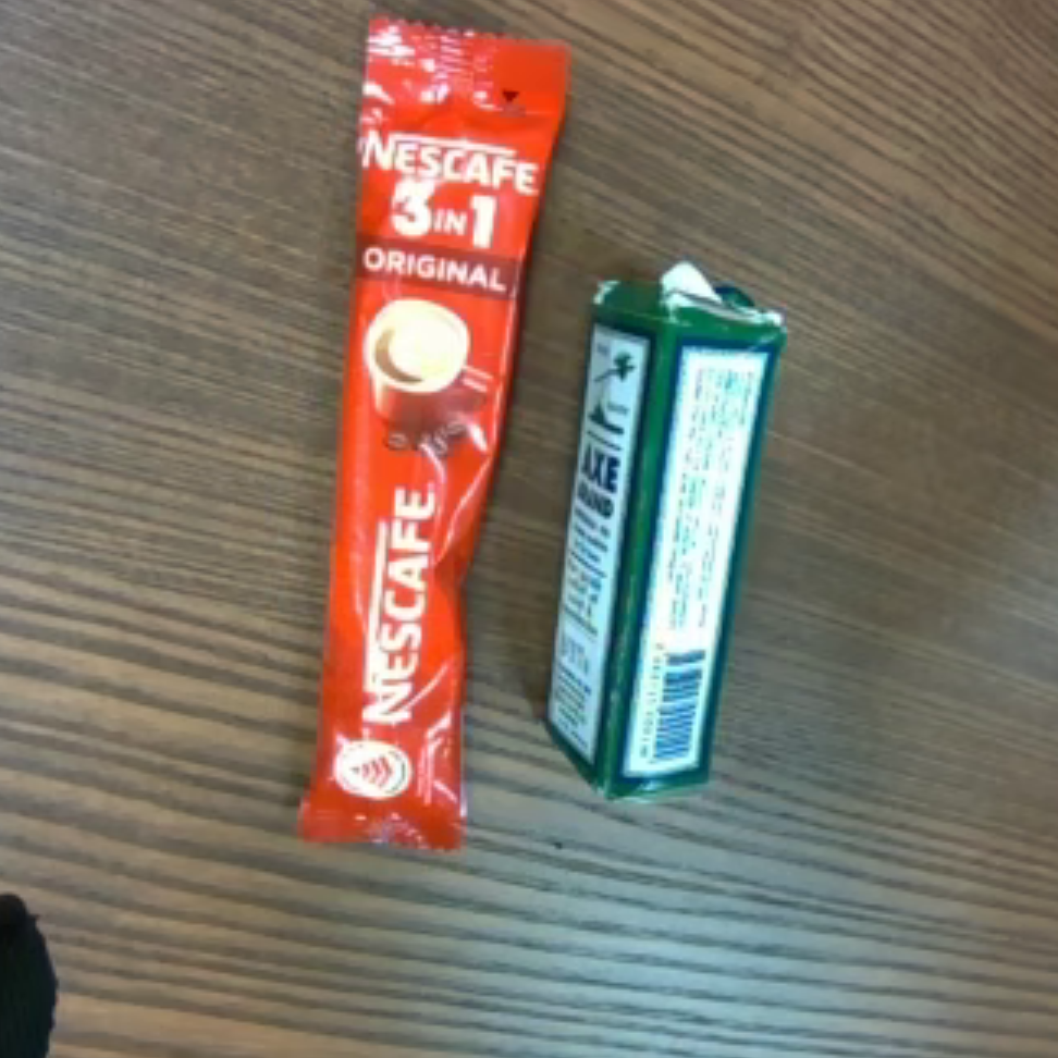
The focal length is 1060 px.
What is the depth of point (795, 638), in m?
0.26
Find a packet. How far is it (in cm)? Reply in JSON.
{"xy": [458, 89], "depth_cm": 18.1}
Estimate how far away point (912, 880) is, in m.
0.30
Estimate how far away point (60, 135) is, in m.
0.17
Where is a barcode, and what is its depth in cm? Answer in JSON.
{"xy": [690, 661], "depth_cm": 20.6}
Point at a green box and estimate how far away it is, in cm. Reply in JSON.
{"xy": [684, 357], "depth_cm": 18.3}
